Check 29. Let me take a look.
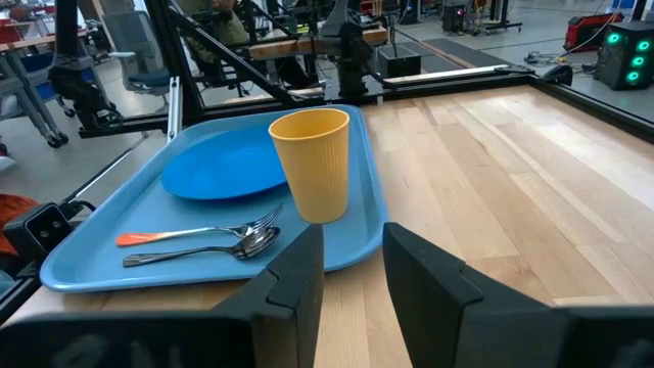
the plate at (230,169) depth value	51.3 cm
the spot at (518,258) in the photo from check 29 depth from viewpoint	28.6 cm
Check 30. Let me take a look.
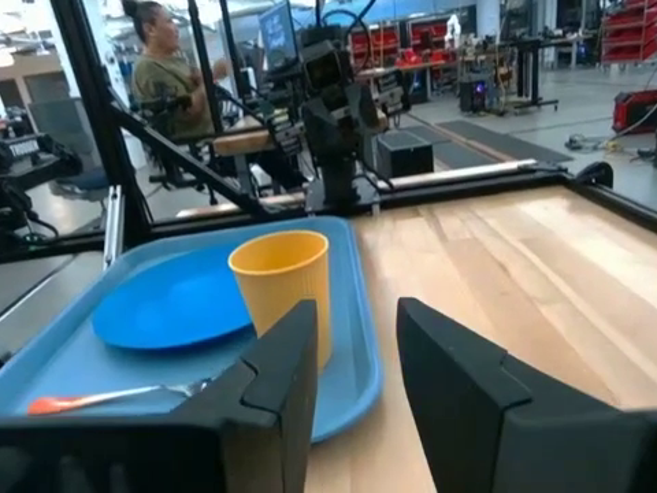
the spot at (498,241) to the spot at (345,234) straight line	20.0 cm
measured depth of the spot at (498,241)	57.3 cm
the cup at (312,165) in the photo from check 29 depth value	31.6 cm
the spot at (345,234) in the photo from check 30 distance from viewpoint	61.3 cm
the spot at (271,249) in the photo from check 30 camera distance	38.8 cm
